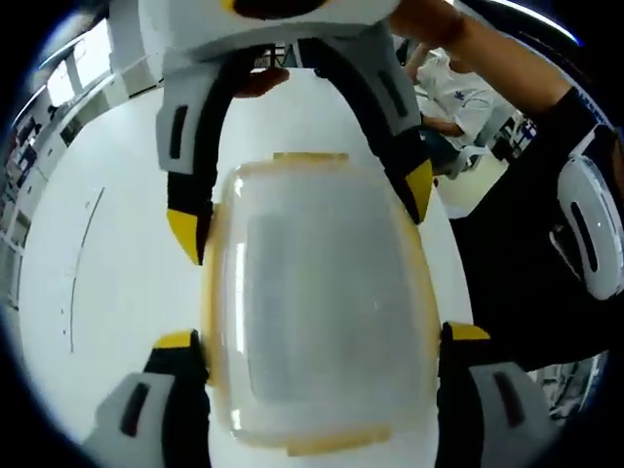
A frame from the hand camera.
Query: The spot at pixel (235,308) — depth (cm)? Tell me briefly.
Result: 17.2 cm.
Query: Do you have the storage box in sight? Write 1 for yes and 0 for no.
Result: 1
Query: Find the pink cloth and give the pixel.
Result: This photo doesn't show any pink cloth.
Query: How far away does the spot at pixel (182,322) sit from the point where this was shot (cm)? Tell me briefly.
Result: Somewhere near 15.7 cm.
